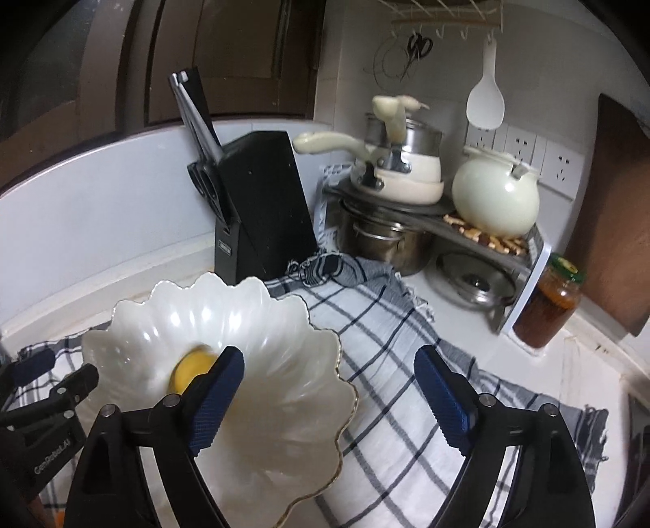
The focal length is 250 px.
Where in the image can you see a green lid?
(566, 269)

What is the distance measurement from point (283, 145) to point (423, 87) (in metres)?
0.32

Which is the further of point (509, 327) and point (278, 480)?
point (509, 327)

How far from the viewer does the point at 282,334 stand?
268 millimetres

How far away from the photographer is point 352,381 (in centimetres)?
26.3

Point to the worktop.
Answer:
(565, 358)

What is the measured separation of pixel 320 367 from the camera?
22.4cm

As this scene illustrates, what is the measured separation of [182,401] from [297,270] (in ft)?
1.12

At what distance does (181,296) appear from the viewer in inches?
10.59

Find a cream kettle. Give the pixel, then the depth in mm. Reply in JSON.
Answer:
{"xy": [496, 195], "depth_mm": 290}

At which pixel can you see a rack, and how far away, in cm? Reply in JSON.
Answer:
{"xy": [482, 244], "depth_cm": 30.4}

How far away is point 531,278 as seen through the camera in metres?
0.26

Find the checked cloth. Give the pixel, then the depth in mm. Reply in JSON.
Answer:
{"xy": [390, 341], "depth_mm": 311}

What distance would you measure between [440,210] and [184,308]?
16.01 inches

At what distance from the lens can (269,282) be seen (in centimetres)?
38.3

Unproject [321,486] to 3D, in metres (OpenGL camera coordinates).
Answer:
(-0.004, -0.128, -0.116)

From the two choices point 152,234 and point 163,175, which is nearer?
point 163,175

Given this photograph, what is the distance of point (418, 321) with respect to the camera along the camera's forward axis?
12.90 inches

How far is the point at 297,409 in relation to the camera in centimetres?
21.4

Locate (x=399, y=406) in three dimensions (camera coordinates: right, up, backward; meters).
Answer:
(0.075, -0.136, -0.236)

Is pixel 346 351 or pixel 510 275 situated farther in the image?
pixel 510 275

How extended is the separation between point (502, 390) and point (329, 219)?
16.61 inches
